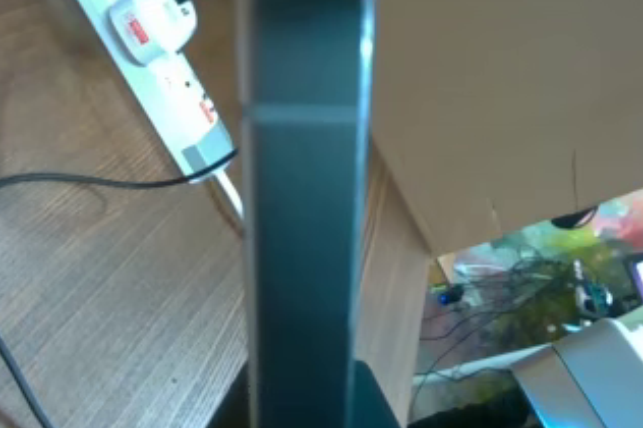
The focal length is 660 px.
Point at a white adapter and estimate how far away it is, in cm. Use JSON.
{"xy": [141, 21], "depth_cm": 45.8}
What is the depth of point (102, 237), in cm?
42.2
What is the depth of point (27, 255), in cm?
36.8
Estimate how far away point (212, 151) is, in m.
0.534
